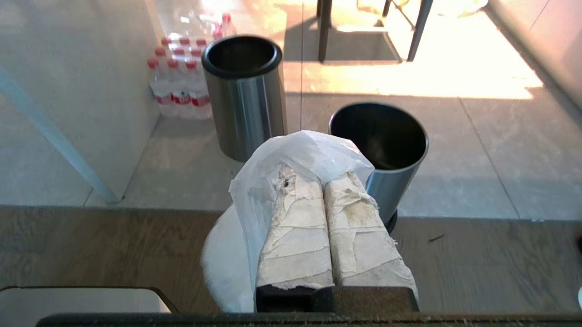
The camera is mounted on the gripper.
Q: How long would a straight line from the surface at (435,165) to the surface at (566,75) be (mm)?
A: around 801 millimetres
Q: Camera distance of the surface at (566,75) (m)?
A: around 1.206 metres
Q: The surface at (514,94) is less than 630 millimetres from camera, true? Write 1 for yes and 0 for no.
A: 0
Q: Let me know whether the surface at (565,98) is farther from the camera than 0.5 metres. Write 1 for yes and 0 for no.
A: 1
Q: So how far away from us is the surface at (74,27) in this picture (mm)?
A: around 675 millimetres
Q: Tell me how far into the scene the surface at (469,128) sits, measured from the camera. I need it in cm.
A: around 107.2 centimetres
